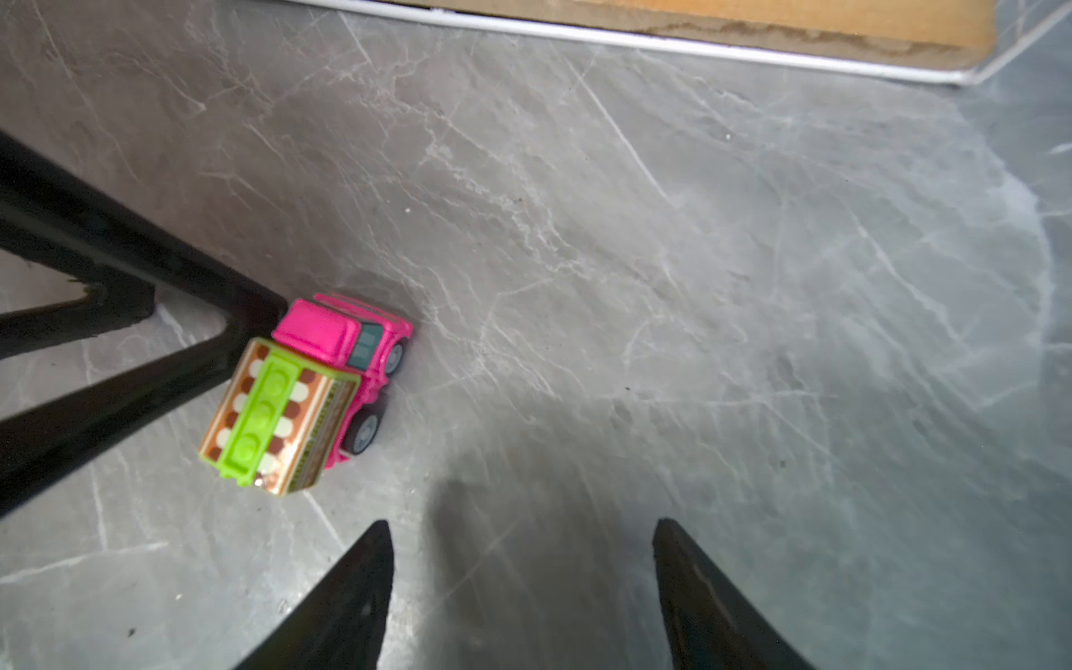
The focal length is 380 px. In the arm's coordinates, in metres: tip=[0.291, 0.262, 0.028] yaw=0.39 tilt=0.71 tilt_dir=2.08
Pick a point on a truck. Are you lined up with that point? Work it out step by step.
Truck: pixel (313, 394)
Going straight down, the gripper lands at: (524, 520)
Gap right in the picture ~ -0.048 m
Gap up in the picture ~ 0.034 m
Picture right, in the arm's axes = (cos(yaw), sin(yaw)) = (cos(0.39), sin(0.39)) = (0.925, 0.380)
Picture up, in the arm's axes = (-sin(yaw), cos(yaw)) = (-0.380, 0.925)
Move = gap right * picture right + gap up * picture up = -0.048 * (0.925, 0.380) + 0.034 * (-0.380, 0.925) = (-0.057, 0.013) m
Goal = tip + move = (0.291, 0.262) + (-0.057, 0.013) = (0.234, 0.275) m
Distance to move = sqrt((-0.057)**2 + 0.013**2) = 0.058 m
Lined up (within 0.02 m)? 0.058 >= 0.02, so no
